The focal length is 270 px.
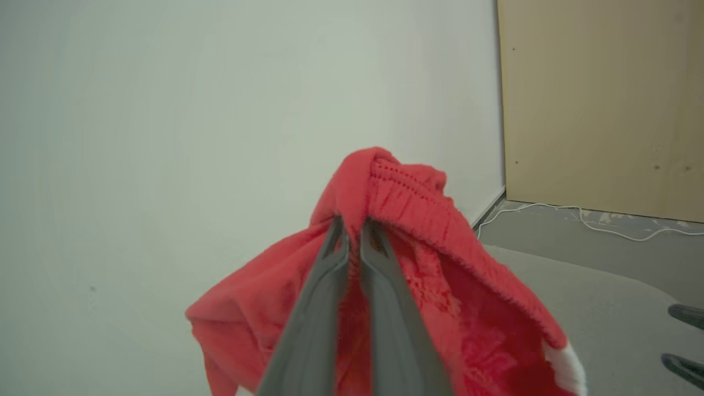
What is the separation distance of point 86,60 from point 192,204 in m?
0.227

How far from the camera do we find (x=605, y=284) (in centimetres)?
44.7

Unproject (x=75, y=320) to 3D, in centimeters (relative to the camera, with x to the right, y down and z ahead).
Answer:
(-36.6, 17.1, 33.9)

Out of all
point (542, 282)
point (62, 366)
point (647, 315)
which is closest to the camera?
point (62, 366)

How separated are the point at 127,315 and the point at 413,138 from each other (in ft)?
2.366

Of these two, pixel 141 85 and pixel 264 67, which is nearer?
pixel 141 85

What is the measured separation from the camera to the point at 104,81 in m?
0.337

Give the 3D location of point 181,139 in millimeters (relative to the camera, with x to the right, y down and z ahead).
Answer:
(-254, -78, 403)

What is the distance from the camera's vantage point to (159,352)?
413mm

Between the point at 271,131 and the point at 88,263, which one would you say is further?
the point at 271,131

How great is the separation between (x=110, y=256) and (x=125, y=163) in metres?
0.130

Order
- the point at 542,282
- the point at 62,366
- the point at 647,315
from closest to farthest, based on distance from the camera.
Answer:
the point at 62,366 → the point at 647,315 → the point at 542,282

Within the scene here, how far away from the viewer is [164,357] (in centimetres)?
41.7

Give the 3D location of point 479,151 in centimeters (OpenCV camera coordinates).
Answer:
(50.1, -15.5, 104.4)

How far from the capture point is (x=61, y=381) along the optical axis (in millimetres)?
336

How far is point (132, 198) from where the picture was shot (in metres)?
0.372

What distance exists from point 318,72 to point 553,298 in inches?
23.64

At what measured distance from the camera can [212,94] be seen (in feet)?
1.394

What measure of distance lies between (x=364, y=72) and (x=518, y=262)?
0.540 m

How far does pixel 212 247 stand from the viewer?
44.9cm

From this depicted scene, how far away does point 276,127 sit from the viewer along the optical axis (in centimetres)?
50.3

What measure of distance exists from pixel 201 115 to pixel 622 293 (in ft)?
2.422

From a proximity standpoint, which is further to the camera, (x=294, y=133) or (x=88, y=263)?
(x=294, y=133)
